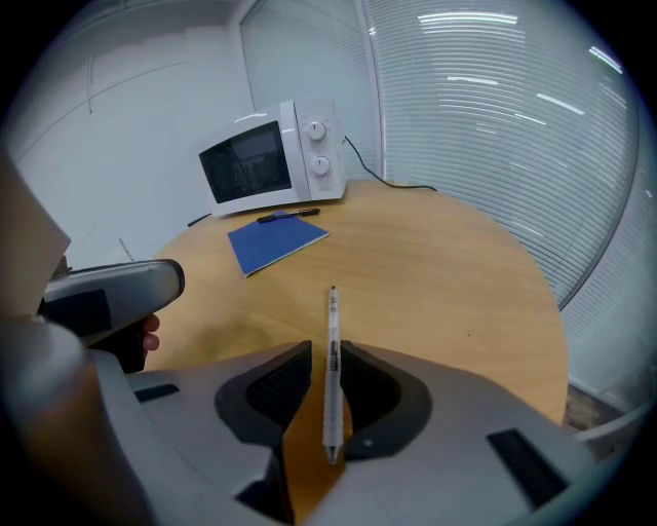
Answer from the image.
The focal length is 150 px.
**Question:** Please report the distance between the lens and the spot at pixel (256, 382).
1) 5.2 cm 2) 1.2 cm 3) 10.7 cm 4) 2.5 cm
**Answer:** 1) 5.2 cm

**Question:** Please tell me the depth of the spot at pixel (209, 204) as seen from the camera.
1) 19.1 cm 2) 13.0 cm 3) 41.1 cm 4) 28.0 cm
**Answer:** 3) 41.1 cm

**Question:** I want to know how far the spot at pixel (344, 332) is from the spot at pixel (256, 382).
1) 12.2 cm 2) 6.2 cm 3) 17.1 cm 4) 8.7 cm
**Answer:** 4) 8.7 cm

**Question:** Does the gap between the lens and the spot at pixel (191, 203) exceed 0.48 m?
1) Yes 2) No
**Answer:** 1) Yes

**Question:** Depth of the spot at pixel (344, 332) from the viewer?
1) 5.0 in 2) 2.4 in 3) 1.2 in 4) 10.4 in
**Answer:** 1) 5.0 in

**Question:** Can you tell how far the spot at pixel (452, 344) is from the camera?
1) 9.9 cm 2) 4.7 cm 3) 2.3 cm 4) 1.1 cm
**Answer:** 1) 9.9 cm

